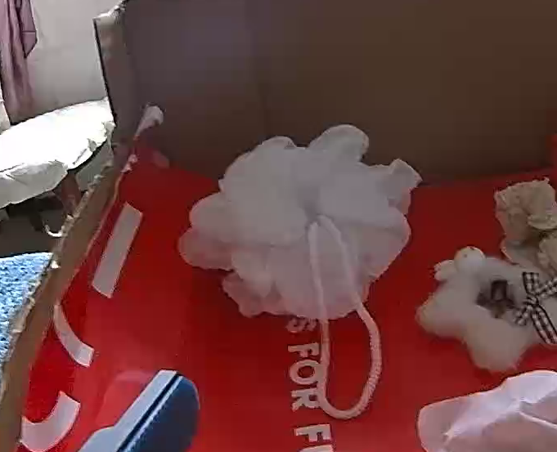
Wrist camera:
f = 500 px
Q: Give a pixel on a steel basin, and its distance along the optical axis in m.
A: Steel basin not visible
Q: Where in the image do you see a white bath pouf, and how far from the camera (in m)?
A: column 296, row 221, 0.196 m
Q: Let me know the depth of the checked bow. I need it in m.
A: 0.175
Q: At which pixel can you see a cardboard box, and how far away, in m?
A: column 402, row 57, 0.254 m
